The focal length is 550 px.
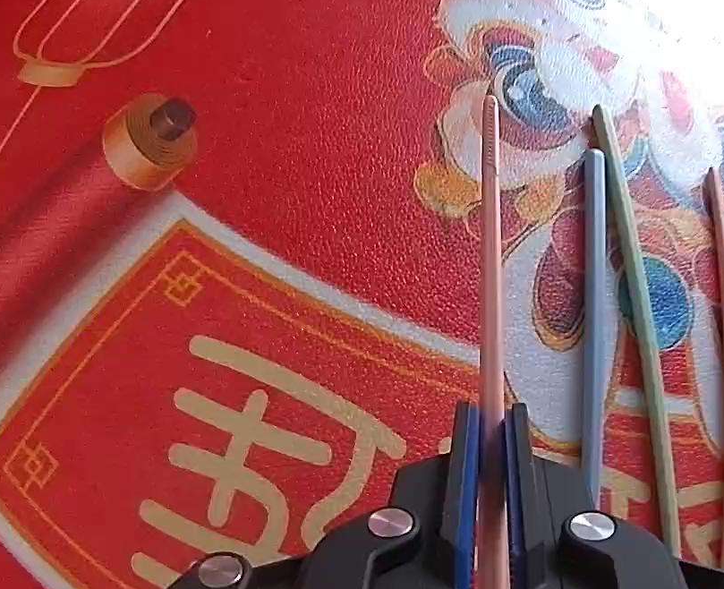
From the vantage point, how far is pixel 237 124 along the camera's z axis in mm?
206

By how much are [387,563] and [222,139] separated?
0.563 ft

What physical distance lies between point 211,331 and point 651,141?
204 mm

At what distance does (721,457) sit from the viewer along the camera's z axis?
0.164 m

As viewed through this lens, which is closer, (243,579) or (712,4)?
(243,579)

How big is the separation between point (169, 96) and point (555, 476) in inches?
7.91

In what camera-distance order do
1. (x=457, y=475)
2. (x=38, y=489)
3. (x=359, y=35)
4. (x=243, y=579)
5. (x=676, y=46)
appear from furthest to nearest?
1. (x=676, y=46)
2. (x=359, y=35)
3. (x=38, y=489)
4. (x=457, y=475)
5. (x=243, y=579)

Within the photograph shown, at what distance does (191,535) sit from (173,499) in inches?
0.47

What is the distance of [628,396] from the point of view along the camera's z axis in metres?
0.173

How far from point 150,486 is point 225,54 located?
0.174 meters

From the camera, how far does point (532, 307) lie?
18.4 cm

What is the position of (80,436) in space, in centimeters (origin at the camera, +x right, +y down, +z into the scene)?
(-9.2, 4.4, 15.6)

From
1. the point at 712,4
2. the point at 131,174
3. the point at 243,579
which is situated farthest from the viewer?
the point at 712,4

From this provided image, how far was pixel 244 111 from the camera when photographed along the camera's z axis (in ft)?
0.685

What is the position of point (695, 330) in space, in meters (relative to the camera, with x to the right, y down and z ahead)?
(0.127, 0.015, 0.185)

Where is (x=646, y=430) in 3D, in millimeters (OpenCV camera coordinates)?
(96, 48, 168)

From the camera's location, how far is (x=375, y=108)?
8.42 inches

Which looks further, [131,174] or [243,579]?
[131,174]

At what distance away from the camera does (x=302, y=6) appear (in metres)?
0.237

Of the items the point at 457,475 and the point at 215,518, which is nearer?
the point at 457,475

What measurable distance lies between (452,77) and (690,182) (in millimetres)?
119

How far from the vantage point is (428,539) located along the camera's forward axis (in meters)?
0.078

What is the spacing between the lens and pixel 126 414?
16.0 cm
